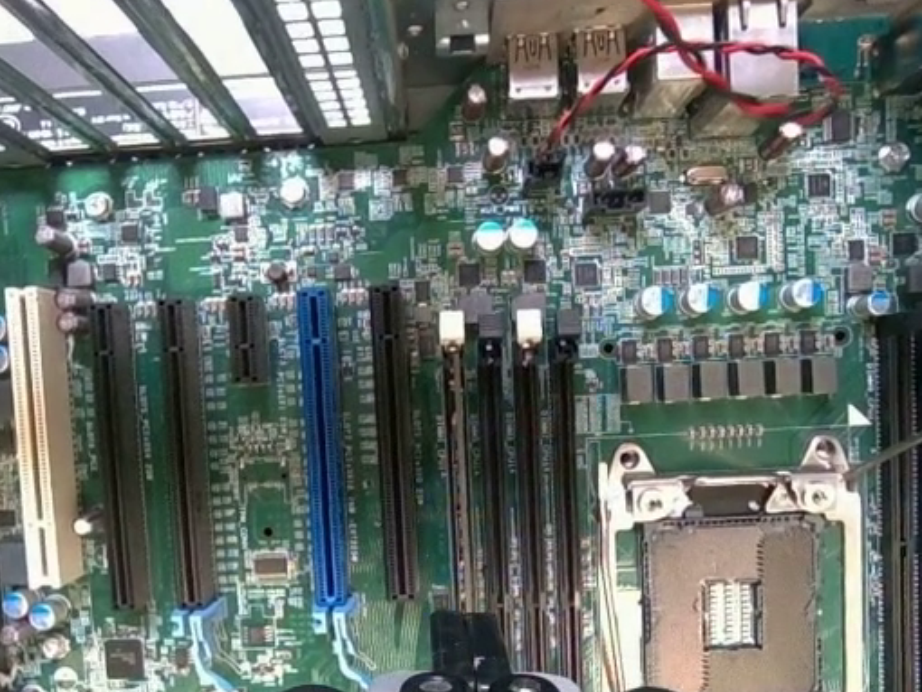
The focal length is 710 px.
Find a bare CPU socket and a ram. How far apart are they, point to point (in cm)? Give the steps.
Bare CPU socket: pixel (727, 602), depth ≈ 20.6 cm
Ram: pixel (458, 476), depth ≈ 20.7 cm
Difference in the image plane ≈ 8.7 cm
Depth difference = 20.7 − 20.6 = 0.1 cm
Distance = √(difference in the image plane² + depth difference²) = √(8.7² + 0.1²) = 8.7 cm
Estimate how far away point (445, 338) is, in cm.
19.0
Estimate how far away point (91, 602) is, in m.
0.217
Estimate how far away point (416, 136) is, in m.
0.205
